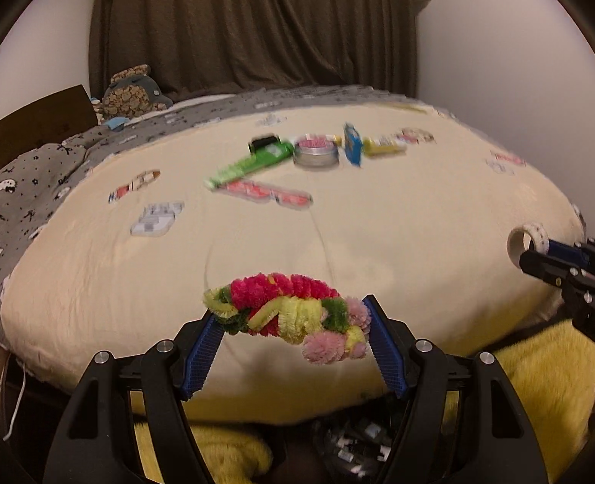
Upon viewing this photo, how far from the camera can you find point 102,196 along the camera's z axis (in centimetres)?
35.6

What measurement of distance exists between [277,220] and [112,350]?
8.25 inches

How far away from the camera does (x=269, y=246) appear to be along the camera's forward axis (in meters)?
0.211

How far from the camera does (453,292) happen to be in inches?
6.82

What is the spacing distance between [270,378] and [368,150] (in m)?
0.337

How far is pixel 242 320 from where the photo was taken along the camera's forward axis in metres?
0.095

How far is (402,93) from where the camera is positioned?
1.499 metres

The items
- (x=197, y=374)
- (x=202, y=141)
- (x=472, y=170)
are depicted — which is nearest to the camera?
(x=197, y=374)

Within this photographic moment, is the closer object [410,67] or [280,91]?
[280,91]

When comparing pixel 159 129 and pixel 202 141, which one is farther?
pixel 159 129

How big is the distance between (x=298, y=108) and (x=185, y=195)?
51.9 cm

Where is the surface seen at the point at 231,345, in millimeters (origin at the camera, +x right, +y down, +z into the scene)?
(-49, 78, 160)

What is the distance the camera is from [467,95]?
107.0 cm

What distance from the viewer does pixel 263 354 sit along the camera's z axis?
0.159 metres

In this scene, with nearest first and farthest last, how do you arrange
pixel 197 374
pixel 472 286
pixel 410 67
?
pixel 197 374, pixel 472 286, pixel 410 67

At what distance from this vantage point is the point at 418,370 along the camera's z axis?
0.062m

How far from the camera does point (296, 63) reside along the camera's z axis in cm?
127.3

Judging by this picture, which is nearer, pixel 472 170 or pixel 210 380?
pixel 210 380

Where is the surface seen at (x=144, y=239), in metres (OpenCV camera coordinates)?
(-0.176, -0.003, 0.231)

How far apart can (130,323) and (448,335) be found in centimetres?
28.8

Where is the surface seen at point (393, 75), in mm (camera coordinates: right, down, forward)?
(763, -1304, 1401)

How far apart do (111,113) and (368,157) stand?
5.816 feet

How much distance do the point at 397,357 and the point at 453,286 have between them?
14.9cm
